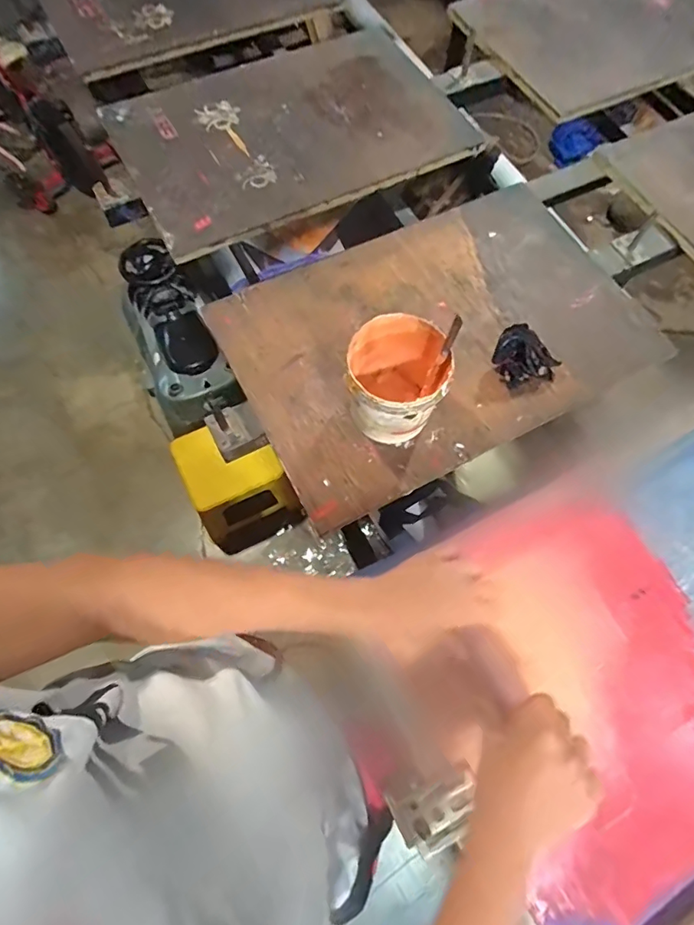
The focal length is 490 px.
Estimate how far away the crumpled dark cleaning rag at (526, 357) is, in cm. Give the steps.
Edge pixels: (505, 328), (551, 382)
True size ≈ 9.8 cm
Size in the image = √((551 − 505)² + (382 − 328)²) = 71 px
Distance = focal length × true size / size in the image = 490 × 9.8 / 71 = 67.6 cm
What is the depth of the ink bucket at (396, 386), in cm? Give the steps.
Edge pixels: (399, 312), (399, 446)
True size ≈ 17.0 cm
Size in the image = 446 − 312 = 134 px
Distance = focal length × true size / size in the image = 490 × 17.0 / 134 = 62.2 cm
